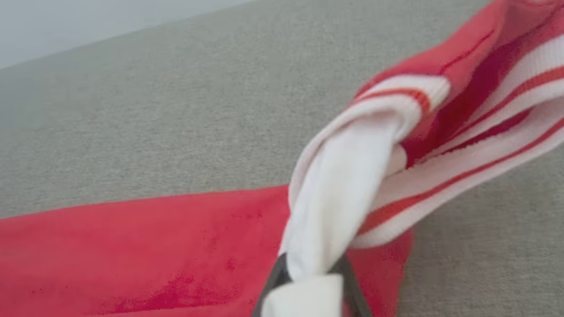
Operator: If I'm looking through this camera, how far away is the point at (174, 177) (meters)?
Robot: The point at (174, 177) has a depth from the camera of 0.230 meters.
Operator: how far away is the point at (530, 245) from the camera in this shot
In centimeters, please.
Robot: The depth of the point at (530, 245) is 14.8 centimeters.
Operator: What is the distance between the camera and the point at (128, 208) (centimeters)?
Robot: Looking through the camera, the point at (128, 208) is about 20.9 centimeters away.
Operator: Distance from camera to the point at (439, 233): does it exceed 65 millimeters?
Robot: yes
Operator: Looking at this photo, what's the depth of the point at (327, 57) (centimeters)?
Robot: The distance from the camera to the point at (327, 57) is 27.0 centimeters.
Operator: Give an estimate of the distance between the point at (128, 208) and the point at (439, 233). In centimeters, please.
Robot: The distance separating the point at (128, 208) and the point at (439, 233) is roughly 14.1 centimeters.
